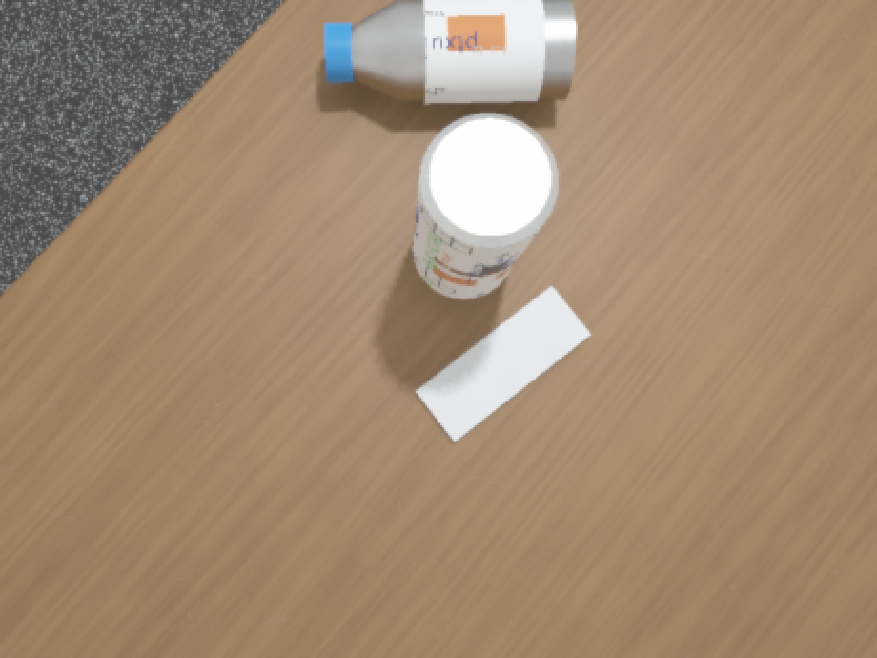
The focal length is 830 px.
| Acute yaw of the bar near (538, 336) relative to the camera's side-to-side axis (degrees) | 38 |
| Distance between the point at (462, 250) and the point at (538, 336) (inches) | 5 |
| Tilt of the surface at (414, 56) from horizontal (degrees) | 31 |
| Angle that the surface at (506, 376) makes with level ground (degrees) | 0 |
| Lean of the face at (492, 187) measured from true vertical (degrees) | 90 |
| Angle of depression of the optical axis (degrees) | 83 |
